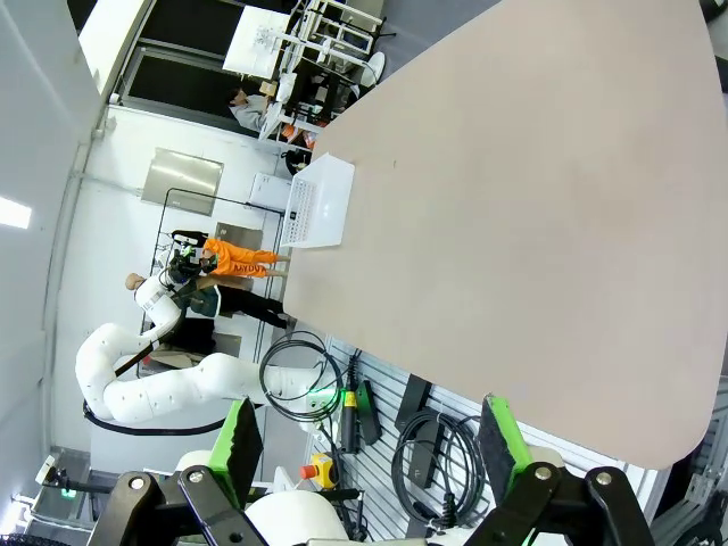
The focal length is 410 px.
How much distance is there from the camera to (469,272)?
1.702ft

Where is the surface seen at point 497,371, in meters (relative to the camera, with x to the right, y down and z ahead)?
(0.148, 0.096, 0.442)

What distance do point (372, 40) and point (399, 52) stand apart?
0.66 m

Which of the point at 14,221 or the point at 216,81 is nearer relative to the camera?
the point at 14,221

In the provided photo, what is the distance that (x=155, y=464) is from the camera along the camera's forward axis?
3861 millimetres

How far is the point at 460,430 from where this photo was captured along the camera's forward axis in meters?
0.66

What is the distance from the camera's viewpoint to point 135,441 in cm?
378.6

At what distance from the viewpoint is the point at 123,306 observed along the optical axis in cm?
374.5

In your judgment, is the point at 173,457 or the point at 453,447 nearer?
the point at 453,447

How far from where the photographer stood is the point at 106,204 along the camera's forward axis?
3.58 metres

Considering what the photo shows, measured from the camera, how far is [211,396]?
37.42 inches

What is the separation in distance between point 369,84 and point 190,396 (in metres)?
2.95

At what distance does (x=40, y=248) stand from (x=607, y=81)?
3.90 metres

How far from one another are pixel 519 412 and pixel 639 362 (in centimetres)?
14.7

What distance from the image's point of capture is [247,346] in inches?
169.70

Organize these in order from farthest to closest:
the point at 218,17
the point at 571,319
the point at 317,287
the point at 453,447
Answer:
the point at 218,17
the point at 317,287
the point at 453,447
the point at 571,319

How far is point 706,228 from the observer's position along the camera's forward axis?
0.25 metres

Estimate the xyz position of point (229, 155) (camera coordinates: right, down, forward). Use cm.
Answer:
(-145.8, -139.4, 407.7)

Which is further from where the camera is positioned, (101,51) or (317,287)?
(101,51)

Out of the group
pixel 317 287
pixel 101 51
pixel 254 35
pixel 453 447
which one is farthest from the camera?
pixel 101 51

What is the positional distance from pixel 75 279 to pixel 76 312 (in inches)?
13.39

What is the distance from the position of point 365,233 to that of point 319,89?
264.6 cm

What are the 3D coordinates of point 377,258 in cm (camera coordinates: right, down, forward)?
(2.0, -5.0, 74.9)
